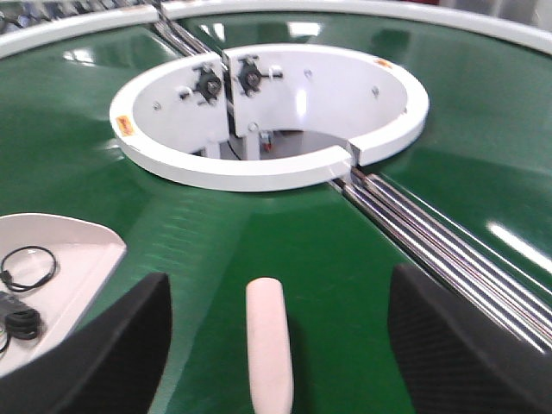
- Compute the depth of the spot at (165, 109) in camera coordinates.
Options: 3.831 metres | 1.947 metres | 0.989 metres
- 0.989 metres
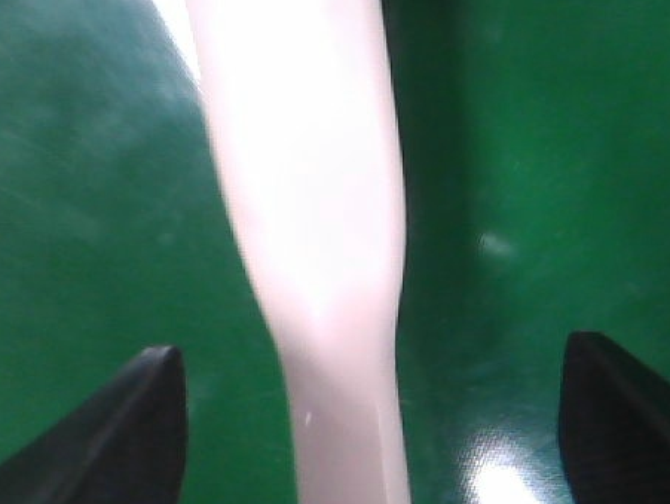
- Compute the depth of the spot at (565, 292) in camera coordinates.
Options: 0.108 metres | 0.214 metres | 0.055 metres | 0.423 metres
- 0.214 metres
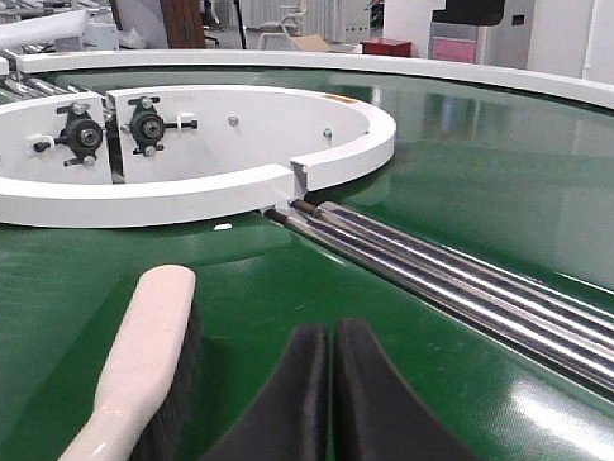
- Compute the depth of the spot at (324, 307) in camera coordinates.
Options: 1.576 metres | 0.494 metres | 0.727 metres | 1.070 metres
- 0.494 metres
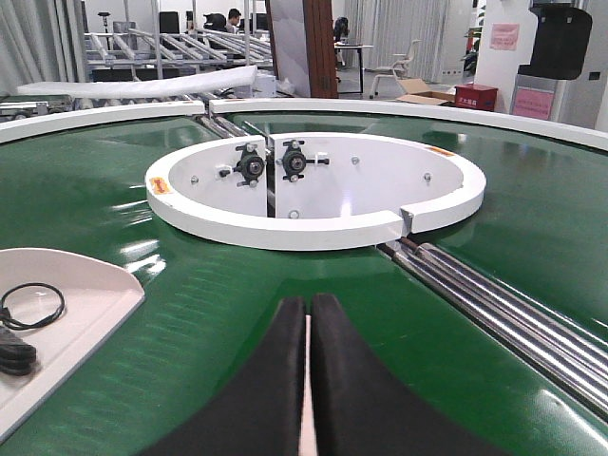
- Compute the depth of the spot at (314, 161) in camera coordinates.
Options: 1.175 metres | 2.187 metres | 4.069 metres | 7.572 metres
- 1.175 metres
